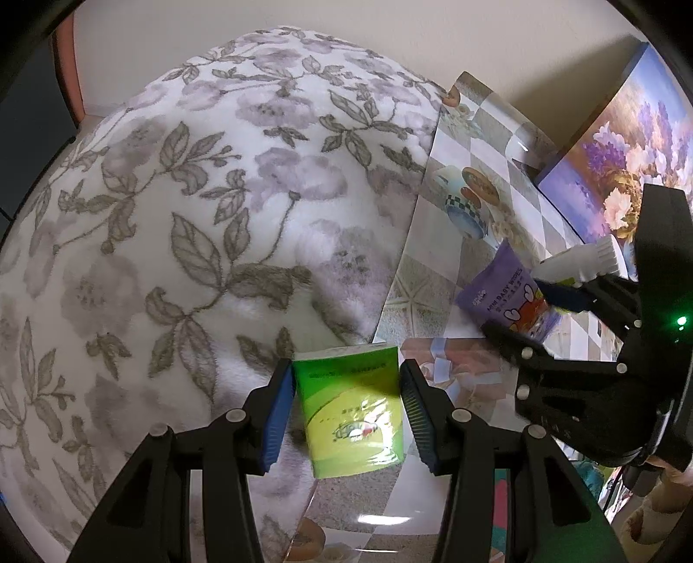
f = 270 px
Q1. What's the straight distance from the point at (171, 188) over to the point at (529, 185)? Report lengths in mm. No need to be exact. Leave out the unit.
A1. 423

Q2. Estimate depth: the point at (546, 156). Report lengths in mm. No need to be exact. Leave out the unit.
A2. 283

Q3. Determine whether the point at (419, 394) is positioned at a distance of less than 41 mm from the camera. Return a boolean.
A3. False

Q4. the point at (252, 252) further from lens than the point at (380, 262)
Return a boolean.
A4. False

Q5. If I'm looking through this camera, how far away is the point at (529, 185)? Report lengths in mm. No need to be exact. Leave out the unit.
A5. 291

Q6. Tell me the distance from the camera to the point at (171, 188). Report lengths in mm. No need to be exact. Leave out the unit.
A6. 141

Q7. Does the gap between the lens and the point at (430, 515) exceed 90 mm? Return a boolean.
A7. True

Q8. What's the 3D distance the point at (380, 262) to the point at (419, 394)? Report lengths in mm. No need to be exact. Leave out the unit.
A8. 98

